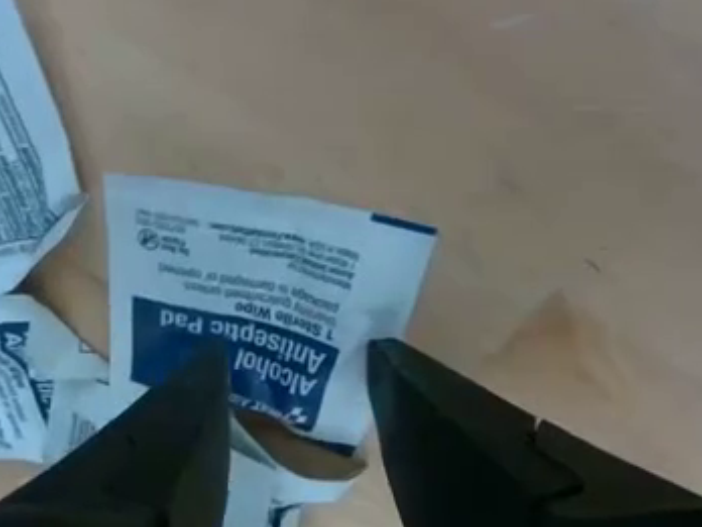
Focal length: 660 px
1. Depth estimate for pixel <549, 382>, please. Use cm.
9.4
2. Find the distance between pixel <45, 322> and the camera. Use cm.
10.4
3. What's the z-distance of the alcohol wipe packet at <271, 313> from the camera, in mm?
99
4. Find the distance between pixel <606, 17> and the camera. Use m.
0.074
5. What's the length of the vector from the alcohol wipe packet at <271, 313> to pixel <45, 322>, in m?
0.040
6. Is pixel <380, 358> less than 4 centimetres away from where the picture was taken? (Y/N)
N.
